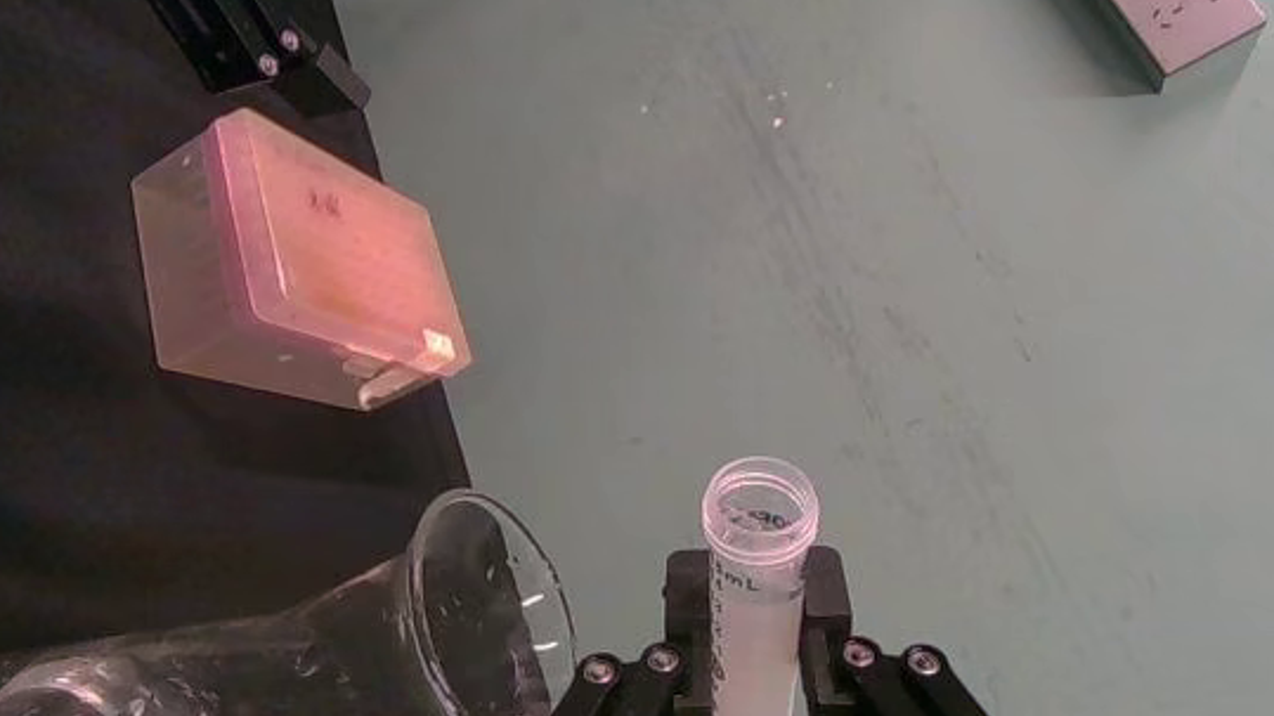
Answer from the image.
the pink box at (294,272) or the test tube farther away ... The pink box.
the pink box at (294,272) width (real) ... 121 mm.
